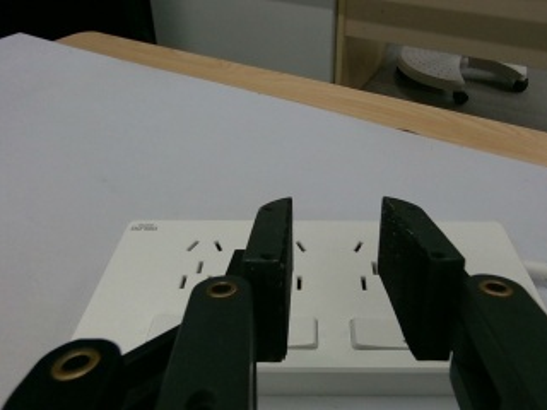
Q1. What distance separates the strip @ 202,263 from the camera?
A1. 19.3 centimeters

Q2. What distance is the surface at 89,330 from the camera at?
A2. 17.0 centimeters

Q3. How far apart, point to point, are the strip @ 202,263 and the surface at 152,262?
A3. 2.6 centimeters

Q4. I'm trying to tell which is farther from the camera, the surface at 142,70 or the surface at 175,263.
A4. the surface at 142,70

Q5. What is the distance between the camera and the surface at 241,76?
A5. 45.8 centimeters

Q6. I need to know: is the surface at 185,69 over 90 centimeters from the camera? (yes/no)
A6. no

